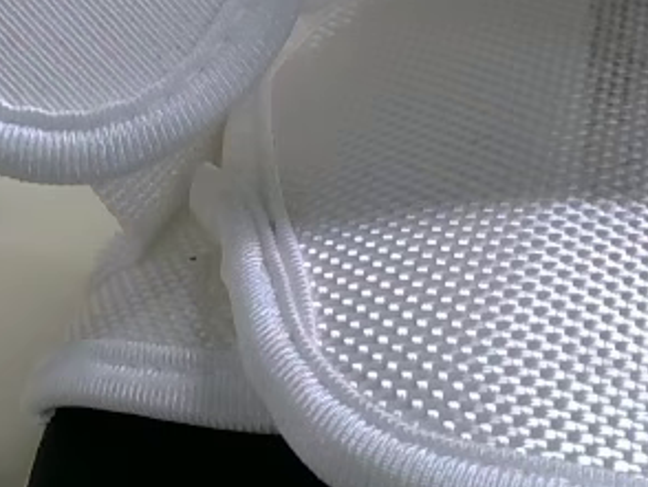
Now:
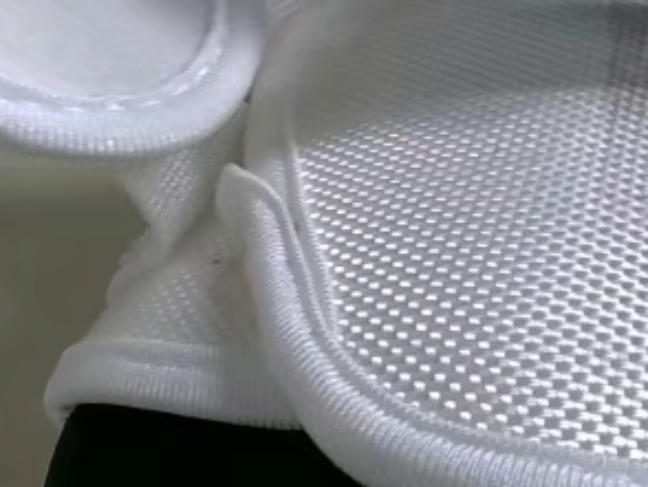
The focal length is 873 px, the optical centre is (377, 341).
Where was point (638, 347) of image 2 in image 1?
moved
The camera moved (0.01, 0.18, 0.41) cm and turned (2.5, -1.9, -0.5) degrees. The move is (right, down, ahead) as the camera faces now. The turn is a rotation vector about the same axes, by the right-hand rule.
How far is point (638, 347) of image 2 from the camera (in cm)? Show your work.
In image 1: it moved, so can't triangulate
Depth ≈ 6.8 cm
